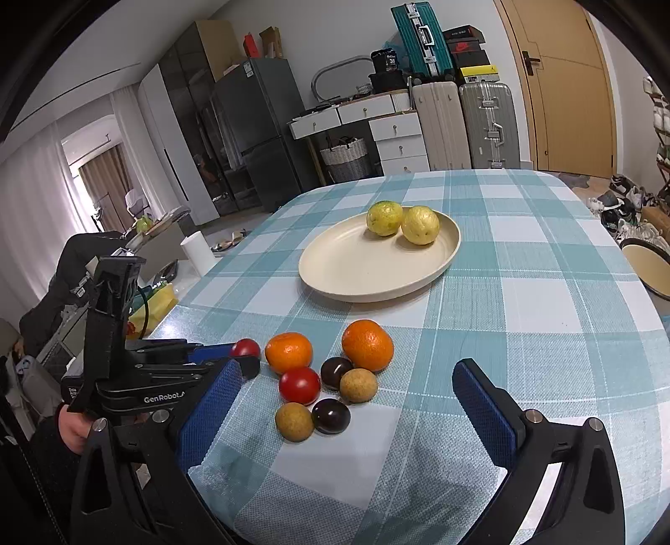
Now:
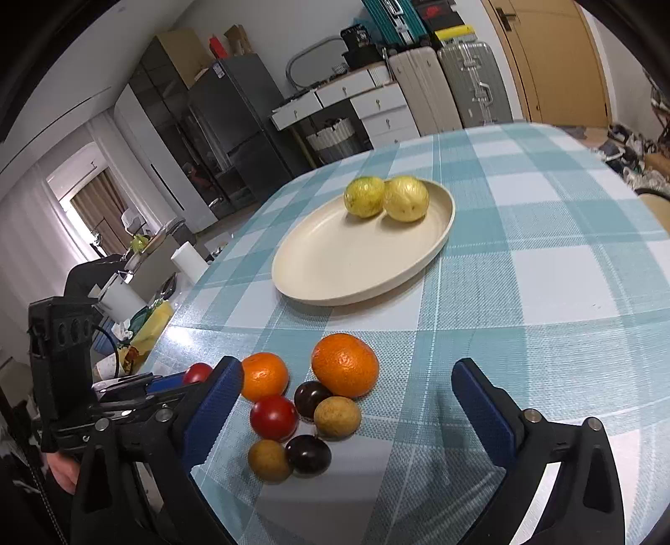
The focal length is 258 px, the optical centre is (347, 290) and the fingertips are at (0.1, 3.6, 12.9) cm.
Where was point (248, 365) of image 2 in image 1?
[280, 340]
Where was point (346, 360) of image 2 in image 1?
[374, 338]
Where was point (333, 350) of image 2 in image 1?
[364, 330]
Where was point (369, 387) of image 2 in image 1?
[385, 364]
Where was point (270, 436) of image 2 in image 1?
[297, 400]
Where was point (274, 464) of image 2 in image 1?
[303, 421]
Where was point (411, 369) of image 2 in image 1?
[417, 356]
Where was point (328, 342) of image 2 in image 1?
[358, 324]
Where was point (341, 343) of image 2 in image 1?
[370, 326]
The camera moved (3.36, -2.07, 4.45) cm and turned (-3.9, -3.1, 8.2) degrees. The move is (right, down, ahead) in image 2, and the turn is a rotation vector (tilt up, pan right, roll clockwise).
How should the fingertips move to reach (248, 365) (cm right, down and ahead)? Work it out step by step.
In image 1: (280, 340)
Lens distortion: too large to triangulate
Estimated depth ≈ 17.4 cm
Right of the camera ≈ -7.2 cm
Down from the camera ≈ 5.5 cm
From the fingertips = (right, down, depth) - fingertips = (-7.2, 5.5, 17.4) - (0.1, 3.6, 12.9) = (-7.3, 1.9, 4.5) cm
Between the fingers? no
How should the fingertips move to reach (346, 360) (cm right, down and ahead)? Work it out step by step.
In image 1: (374, 338)
Lens distortion: small
Without the rotation = (374, 338) rotated by (3.9, 3.1, -8.2) degrees = (393, 315)
Disparity in x = 393 - 346 = 47 px
Pixels from centre = 393 - 347 = 46 px
Depth = (focal length × move right - pixels from centre × move ahead) / disparity = (258 × 3.36 - 46 × 4.45) / 47 = (866.88 - 204.7) / 47 = 662.18 / 47 = 14.1 cm
Right of the camera = (x - centre x) × depth / focal length = (346 - 347) × 14.1 / 258 = -0.1 cm
Down from the camera = (y - centre y) × depth / focal length = (360 - 290) × 14.1 / 258 = 3.8 cm
From the fingertips = (right, down, depth) - fingertips = (-0.1, 3.8, 14.1) - (0.1, 3.6, 12.9) = (-0.2, 0.2, 1.2) cm
Between the fingers? maybe
